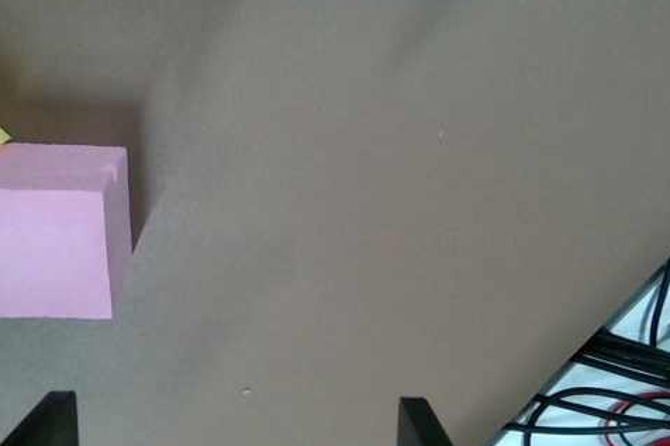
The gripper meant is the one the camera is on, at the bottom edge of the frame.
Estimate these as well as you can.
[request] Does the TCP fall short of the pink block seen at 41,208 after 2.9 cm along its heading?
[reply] Yes.
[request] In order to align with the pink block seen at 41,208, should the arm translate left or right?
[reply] It's left for the pink block seen at 41,208.
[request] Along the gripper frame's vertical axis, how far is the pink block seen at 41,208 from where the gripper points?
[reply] Estimate: 6.1 cm up.
